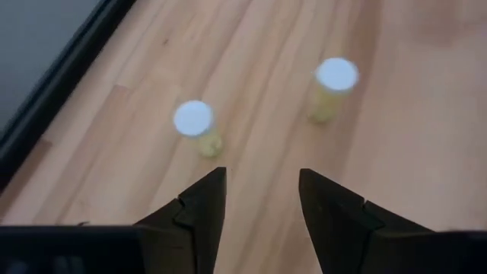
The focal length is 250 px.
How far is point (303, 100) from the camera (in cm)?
22.6
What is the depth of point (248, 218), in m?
0.194
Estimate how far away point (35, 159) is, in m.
0.223
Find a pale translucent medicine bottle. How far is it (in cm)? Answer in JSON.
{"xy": [193, 115], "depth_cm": 16.0}
